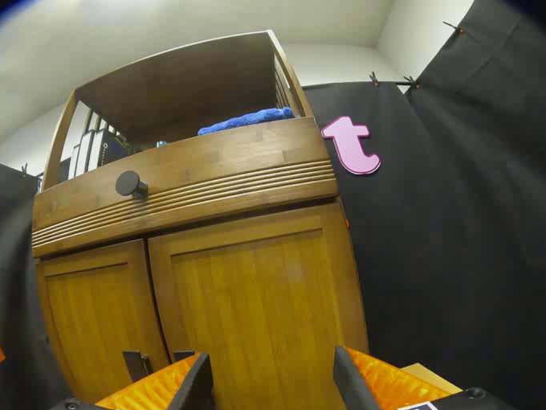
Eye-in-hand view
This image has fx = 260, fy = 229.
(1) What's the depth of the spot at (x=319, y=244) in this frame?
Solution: The camera is 31.3 cm from the spot at (x=319, y=244).
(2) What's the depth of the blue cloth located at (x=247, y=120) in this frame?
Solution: The camera is 43.3 cm from the blue cloth located at (x=247, y=120).
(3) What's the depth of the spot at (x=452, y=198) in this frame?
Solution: The camera is 85.5 cm from the spot at (x=452, y=198).
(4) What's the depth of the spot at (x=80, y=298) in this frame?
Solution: The camera is 29.4 cm from the spot at (x=80, y=298).
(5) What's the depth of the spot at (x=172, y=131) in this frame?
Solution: The camera is 89.2 cm from the spot at (x=172, y=131).
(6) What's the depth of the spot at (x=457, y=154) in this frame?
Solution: The camera is 82.1 cm from the spot at (x=457, y=154).
